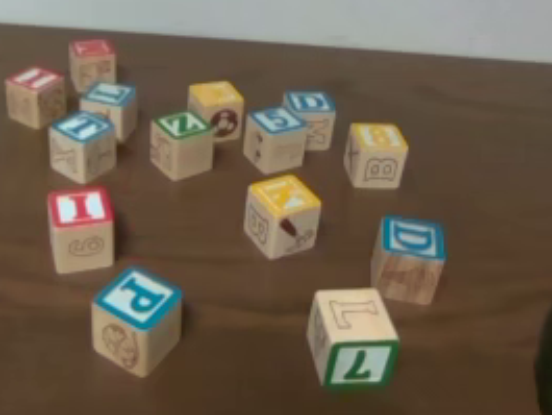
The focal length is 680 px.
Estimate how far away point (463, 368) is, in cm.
31.1
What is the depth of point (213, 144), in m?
0.46
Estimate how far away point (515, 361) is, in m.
0.32
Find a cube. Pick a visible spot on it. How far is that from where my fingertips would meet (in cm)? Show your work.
Where the fingertips would meet: pixel (193, 389), depth ≈ 9.5 cm
Cube: pixel (140, 303), depth ≈ 29.1 cm
Ahead = object depth - fingertip depth = 29.1 - 9.5 = 19.6 cm
Right of the fingertips ≈ -2.3 cm
Down from the fingertips ≈ 3.5 cm
Distance = √(ahead² + right² + down²) = √(19.6² + (-2.3)² + 3.5²) = 20.0 cm
